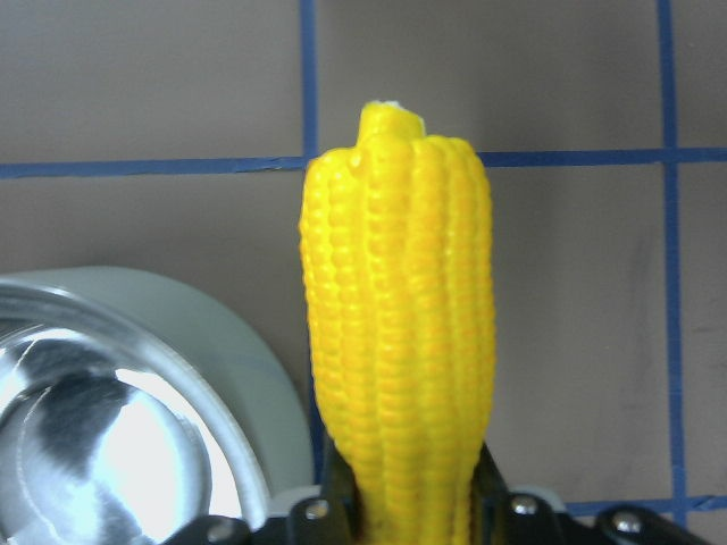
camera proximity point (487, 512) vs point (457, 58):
point (487, 512)
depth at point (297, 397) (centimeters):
32.2
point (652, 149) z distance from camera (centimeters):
35.5
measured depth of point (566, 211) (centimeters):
35.6
